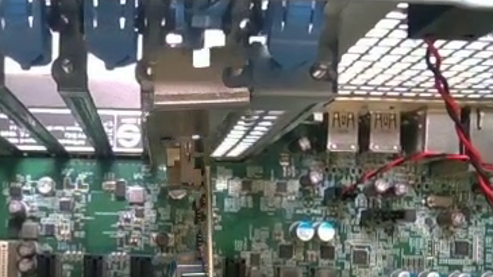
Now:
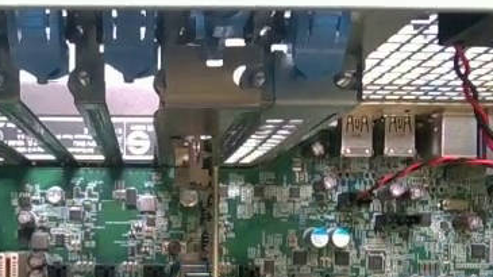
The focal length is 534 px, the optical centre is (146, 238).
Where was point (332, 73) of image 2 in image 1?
[308, 65]
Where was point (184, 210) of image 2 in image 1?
[172, 202]
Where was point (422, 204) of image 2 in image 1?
[407, 200]
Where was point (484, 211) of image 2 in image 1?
[467, 208]
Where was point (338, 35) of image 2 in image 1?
[311, 27]
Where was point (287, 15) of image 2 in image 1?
[264, 7]
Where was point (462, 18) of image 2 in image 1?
[427, 10]
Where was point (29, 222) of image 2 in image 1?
[19, 211]
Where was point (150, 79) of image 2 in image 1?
[131, 67]
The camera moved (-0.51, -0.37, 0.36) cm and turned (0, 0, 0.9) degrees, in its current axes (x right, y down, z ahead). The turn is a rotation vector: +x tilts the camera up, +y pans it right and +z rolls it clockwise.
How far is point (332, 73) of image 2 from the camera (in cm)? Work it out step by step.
Match in image 1: (308, 65)
Lens distortion: small
With the camera's turn undone = (308, 65) rotated by (0, 0, -0.9) degrees = (305, 62)
Parallax in x = 305 − 332 = -27 px
Pixels from centre = 305 − 146 = 159 px
Depth = (focal length × move right − pixels from centre × move ahead) ÷ parallax = (534 × (-0.51) − 159 × 0.36) ÷ (-27) = (-272.34 − 57.24) ÷ (-27) = -329.58 ÷ (-27) = 12.2 cm
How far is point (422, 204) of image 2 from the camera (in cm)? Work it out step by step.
Match in image 1: (407, 200)
Lens distortion: small
With the camera's turn undone = (407, 200) rotated by (0, 0, -0.9) degrees = (406, 196)
Parallax in x = 406 − 422 = -16 px
Pixels from centre = 406 − 146 = 260 px
Depth = (focal length × move right − pixels from centre × move ahead) ÷ parallax = (534 × (-0.51) − 260 × 0.36) ÷ (-16) = (-272.34 − 93.6) ÷ (-16) = -365.94 ÷ (-16) = 22.9 cm
